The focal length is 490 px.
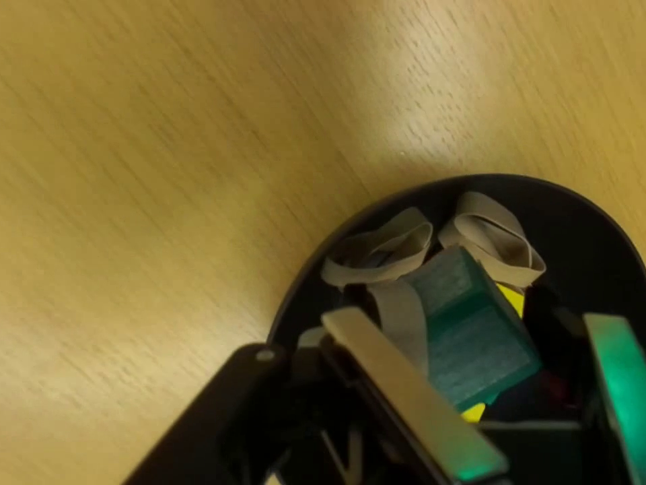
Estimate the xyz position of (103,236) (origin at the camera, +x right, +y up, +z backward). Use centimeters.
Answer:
(-10.1, 0.3, -23.6)

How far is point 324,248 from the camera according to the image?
0.232 metres

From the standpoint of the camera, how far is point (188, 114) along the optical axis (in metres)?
0.227

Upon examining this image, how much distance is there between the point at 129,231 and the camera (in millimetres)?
237

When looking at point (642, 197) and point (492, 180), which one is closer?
point (492, 180)

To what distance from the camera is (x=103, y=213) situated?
234mm

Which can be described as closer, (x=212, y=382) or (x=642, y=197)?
(x=212, y=382)

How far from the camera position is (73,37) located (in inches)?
8.48

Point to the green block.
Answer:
(476, 343)

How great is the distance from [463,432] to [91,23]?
21.8 centimetres

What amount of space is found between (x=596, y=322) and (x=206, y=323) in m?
0.182

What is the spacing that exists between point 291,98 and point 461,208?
9.4 centimetres

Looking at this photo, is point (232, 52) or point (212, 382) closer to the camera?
point (212, 382)

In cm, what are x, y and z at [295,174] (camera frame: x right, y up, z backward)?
(-1.3, 3.3, -23.7)

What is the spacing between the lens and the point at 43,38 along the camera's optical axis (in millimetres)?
215

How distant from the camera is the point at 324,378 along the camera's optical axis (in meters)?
0.115

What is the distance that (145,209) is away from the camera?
0.771ft
